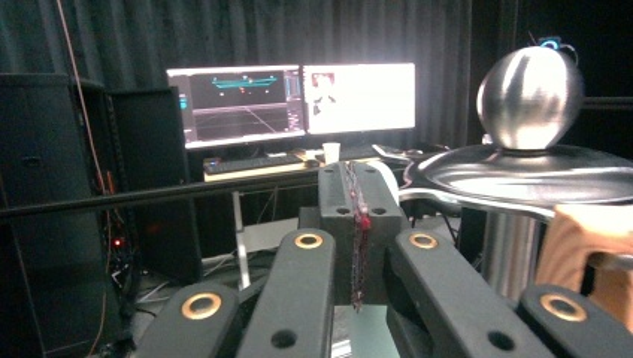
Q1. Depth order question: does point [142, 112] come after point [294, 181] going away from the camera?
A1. yes

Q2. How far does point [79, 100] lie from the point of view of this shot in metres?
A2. Roughly 1.15 meters.

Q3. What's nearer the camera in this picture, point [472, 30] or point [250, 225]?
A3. point [472, 30]

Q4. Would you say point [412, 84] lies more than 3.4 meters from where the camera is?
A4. no

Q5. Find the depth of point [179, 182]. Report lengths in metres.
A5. Its depth is about 1.50 meters.

